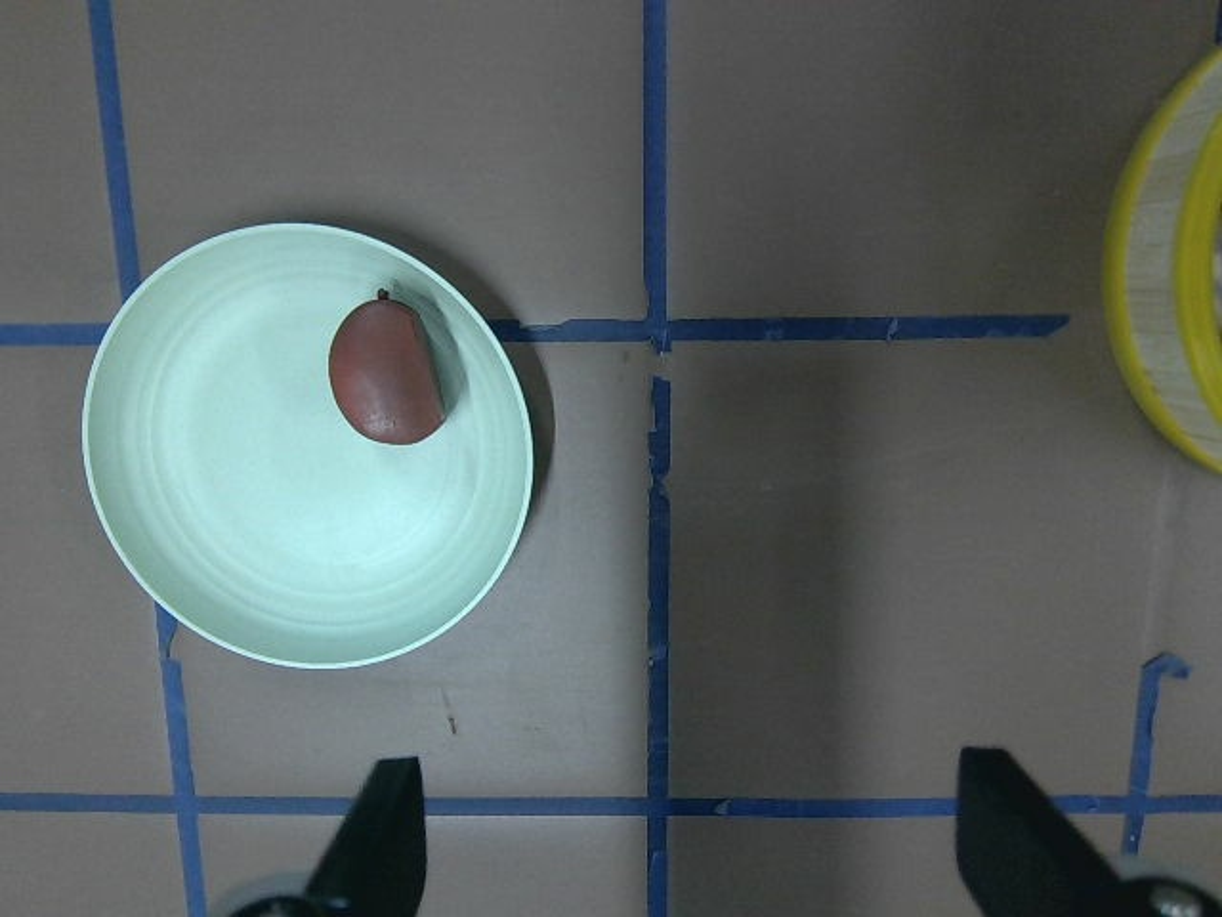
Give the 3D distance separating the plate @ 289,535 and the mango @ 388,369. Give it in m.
0.111 metres

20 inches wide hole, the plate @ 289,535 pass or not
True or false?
true

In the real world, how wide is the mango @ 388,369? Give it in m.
0.042 metres

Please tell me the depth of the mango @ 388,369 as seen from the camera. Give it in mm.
365 millimetres

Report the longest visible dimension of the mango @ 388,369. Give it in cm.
6.0 centimetres

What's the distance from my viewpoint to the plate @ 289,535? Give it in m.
0.422 metres

